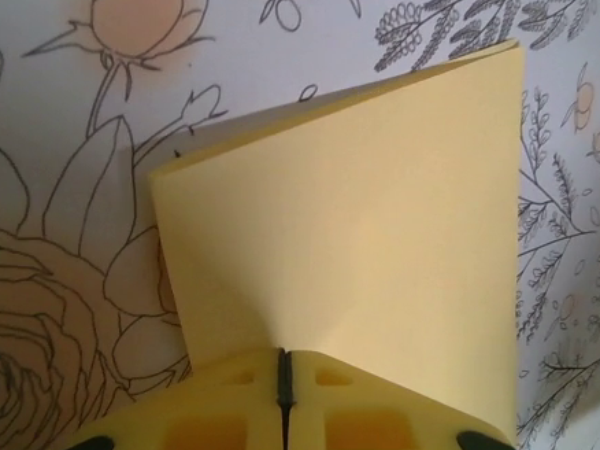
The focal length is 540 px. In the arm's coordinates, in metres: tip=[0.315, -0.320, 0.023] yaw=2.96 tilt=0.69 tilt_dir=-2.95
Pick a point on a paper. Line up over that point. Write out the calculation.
Paper: at (381, 221)
Spot straight below the gripper: (264, 361)
Error right in the picture ≈ 0.028 m
Error up in the picture ≈ 0.022 m
Picture right, in the arm's axes = (cos(yaw), sin(yaw)) = (cos(2.96), sin(2.96)) = (-0.984, 0.181)
Picture up, in the arm's axes = (-sin(yaw), cos(yaw)) = (-0.181, -0.984)
Move = error right · picture right + error up · picture up = 0.028 · (-0.984, 0.181) + 0.022 · (-0.181, -0.984) = (-0.032, -0.017) m
Target = tip + move = (0.315, -0.320) + (-0.032, -0.017) = (0.283, -0.337) m
Distance to move = √((-0.032)² + (-0.017)²) = 0.036 m
Lined up before the move (within 0.02 m)? 0.036 ≥ 0.02, so no
